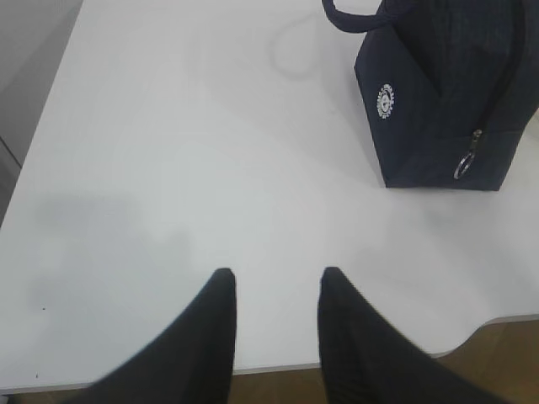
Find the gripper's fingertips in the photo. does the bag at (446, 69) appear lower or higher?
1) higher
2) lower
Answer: 1)
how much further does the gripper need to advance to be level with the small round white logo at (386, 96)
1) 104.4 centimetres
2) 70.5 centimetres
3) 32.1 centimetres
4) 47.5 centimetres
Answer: 3)
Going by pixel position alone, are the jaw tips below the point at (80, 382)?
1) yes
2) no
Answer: 2)
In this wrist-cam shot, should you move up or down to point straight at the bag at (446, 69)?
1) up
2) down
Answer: 1)
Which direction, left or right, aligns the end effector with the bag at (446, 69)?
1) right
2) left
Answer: 1)
